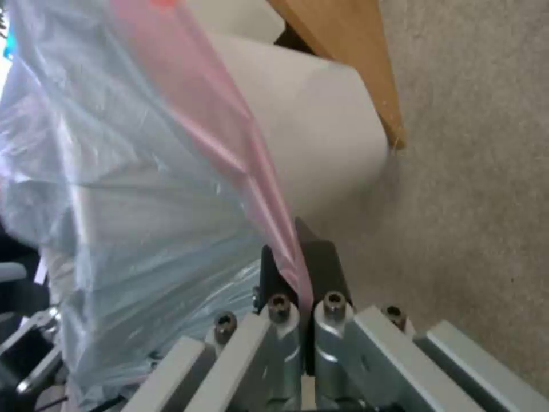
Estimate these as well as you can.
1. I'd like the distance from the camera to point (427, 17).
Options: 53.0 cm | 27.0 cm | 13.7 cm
53.0 cm
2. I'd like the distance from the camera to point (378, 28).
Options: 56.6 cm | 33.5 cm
56.6 cm
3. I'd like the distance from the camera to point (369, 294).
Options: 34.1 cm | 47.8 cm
47.8 cm
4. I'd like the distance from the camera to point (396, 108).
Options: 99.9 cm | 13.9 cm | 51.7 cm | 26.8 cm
51.7 cm
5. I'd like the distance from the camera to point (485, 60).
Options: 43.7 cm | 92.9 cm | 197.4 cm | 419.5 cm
43.7 cm
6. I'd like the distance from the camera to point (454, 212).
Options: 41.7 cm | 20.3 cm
41.7 cm
